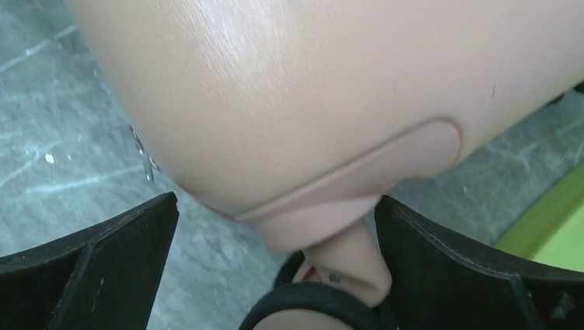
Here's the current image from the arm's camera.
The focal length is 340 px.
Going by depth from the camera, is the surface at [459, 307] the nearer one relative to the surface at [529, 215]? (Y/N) Y
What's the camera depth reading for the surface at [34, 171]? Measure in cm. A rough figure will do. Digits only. 28
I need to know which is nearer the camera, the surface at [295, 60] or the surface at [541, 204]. surface at [295, 60]
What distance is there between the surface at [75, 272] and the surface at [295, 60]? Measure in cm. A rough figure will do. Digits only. 8
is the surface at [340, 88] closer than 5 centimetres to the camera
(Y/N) N
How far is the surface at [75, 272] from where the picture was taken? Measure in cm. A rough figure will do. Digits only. 8
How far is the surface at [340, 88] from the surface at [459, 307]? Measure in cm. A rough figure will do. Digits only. 6
